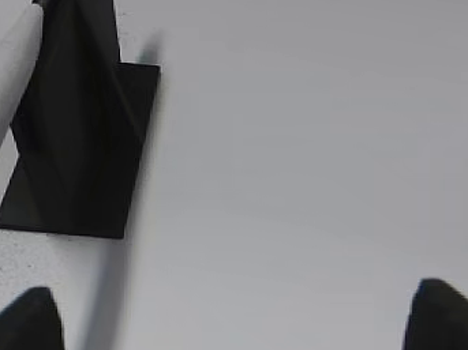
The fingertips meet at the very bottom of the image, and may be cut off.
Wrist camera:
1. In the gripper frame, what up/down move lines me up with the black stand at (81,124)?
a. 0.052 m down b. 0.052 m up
a
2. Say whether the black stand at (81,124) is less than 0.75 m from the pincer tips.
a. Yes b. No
a
